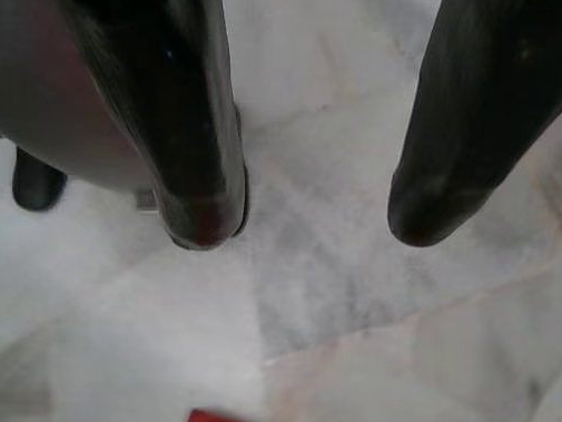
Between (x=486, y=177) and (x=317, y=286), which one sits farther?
(x=317, y=286)

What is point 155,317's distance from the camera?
0.590 metres

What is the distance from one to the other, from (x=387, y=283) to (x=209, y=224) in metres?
0.545

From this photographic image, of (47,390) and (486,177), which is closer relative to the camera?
(486,177)

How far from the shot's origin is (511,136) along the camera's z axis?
6.3 cm

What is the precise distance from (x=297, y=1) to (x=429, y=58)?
613mm

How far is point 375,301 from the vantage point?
59.5cm

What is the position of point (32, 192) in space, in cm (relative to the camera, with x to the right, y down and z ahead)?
(-33.3, -2.5, 59.0)

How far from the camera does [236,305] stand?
0.593m

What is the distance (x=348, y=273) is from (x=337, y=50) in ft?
1.020

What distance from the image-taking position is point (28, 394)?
0.583 metres

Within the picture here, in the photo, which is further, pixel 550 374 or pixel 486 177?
pixel 550 374

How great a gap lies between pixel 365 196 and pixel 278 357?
0.249m

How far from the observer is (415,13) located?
0.632 metres

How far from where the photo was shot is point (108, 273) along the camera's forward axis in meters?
0.596

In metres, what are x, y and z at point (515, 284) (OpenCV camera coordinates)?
(0.323, 0.101, 0.599)

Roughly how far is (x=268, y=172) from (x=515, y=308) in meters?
0.388

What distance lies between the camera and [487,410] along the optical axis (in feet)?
1.906

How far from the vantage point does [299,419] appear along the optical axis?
577mm

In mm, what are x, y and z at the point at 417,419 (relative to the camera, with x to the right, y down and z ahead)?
(185, 281, 578)

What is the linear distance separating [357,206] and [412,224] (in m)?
0.519
